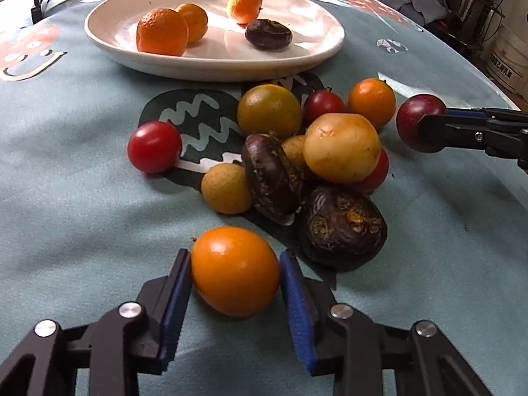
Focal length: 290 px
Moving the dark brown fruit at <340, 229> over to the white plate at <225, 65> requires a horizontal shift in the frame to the left.
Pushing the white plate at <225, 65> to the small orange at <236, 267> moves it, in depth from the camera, closer
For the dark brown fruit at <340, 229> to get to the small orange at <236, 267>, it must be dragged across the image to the left.
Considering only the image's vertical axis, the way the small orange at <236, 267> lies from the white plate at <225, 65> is down.
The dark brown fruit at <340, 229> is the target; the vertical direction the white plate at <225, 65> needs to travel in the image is down.
